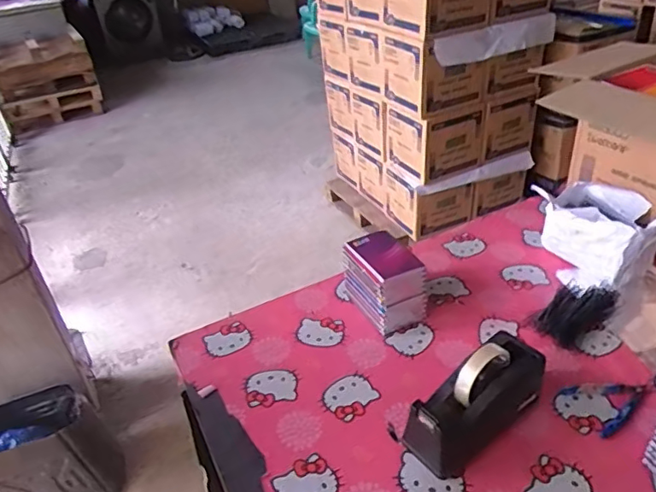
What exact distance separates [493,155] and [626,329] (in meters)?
1.607

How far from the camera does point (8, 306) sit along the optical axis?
1.560 m

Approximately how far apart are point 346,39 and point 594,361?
2.195 metres

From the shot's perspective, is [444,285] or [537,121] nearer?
[444,285]

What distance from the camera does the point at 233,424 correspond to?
0.815 metres

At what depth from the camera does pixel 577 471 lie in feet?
2.251

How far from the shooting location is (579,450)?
71.2 cm

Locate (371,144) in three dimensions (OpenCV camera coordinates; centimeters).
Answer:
(22.0, -51.5, 272.5)

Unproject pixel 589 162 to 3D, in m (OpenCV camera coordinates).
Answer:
(0.521, -0.166, 1.066)

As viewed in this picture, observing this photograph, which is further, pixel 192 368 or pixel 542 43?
pixel 542 43

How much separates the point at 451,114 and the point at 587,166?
1.275 m

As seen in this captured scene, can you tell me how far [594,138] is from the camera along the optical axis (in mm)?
1045

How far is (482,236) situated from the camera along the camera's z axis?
116.4cm

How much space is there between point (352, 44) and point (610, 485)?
2257 millimetres

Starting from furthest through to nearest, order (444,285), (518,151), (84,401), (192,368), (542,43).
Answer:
(518,151), (542,43), (84,401), (444,285), (192,368)

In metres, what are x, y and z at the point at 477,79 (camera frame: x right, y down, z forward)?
(0.625, -0.697, 2.245)

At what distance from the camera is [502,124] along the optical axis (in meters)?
2.447

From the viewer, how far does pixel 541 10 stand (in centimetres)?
224.5

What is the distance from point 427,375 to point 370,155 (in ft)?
6.722

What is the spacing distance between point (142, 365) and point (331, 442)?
174.2cm

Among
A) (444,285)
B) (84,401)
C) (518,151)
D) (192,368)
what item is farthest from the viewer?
(518,151)

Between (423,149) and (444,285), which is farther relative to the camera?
(423,149)

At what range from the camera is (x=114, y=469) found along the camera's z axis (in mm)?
1614
